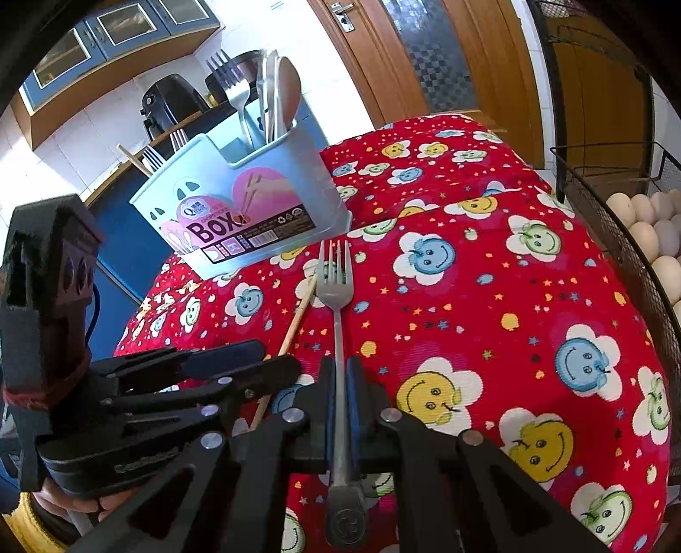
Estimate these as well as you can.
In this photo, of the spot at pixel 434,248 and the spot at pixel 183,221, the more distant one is the spot at pixel 183,221.
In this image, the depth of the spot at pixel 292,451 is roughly 65 mm.
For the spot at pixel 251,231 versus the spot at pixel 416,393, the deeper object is the spot at pixel 251,231.
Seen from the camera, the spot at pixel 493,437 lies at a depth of 77 mm.
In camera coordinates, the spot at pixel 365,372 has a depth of 129 mm.
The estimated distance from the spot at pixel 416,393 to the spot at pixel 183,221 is 231 mm.
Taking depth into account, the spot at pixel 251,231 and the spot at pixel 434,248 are 148 mm apart.
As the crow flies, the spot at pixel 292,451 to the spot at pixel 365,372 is 70 mm.
